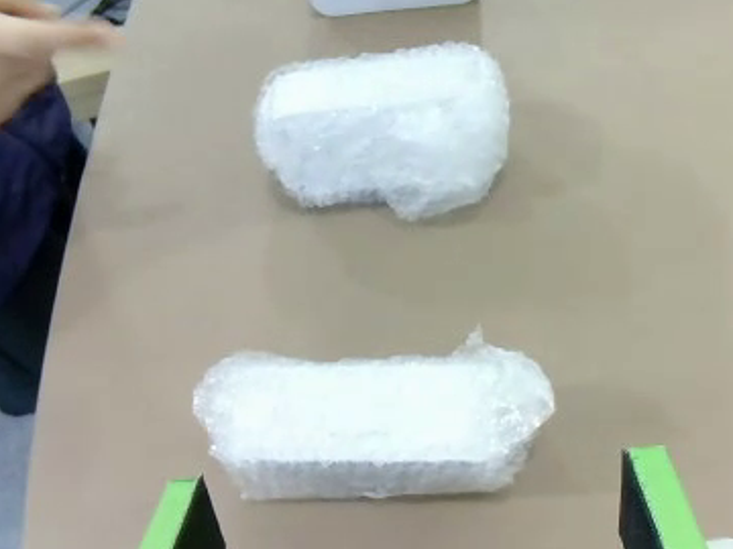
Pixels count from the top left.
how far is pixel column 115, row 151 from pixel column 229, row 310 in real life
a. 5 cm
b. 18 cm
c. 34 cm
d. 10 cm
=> b
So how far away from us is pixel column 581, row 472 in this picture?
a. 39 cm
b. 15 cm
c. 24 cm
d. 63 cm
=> a
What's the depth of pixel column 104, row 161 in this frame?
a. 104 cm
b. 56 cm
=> b
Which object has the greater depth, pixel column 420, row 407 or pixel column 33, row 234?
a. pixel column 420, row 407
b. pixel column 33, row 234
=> b
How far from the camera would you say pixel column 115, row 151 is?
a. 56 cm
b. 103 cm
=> a
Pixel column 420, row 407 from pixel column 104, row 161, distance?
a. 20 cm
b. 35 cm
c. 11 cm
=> b
